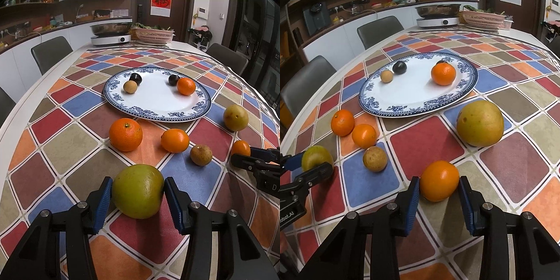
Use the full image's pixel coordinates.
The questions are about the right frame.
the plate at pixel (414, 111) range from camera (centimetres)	16.9
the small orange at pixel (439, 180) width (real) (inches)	1.2
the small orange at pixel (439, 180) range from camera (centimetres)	10.4
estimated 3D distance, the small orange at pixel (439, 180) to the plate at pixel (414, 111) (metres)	0.100
